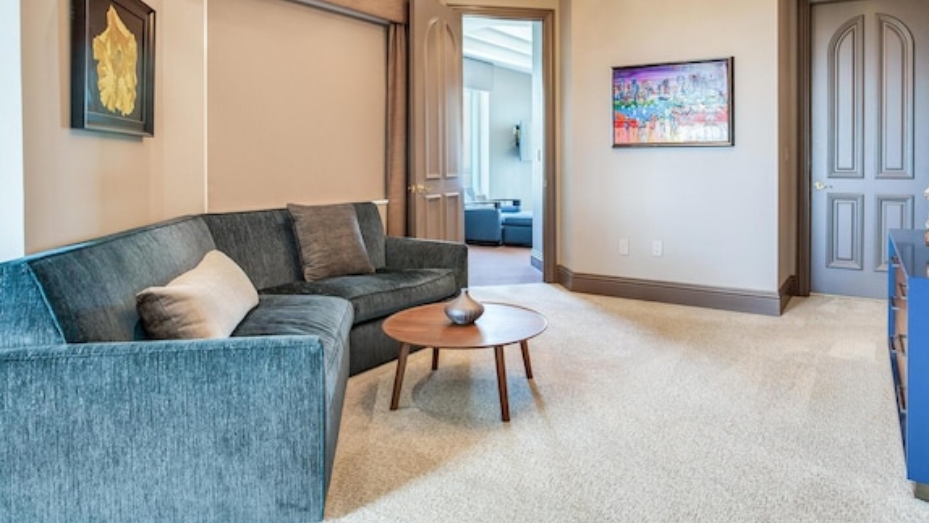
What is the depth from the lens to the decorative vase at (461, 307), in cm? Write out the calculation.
Edges: (450, 322), (475, 299)
Actual span across the view ~ 15.2 cm
Span in the image = sqrt((475 - 450)**2 + (322 - 299)**2) = 34 px
Focal length ~ 600 px
Distance = focal length * actual span / span in the image = 600 * 15.2 / 34 = 268.2 cm
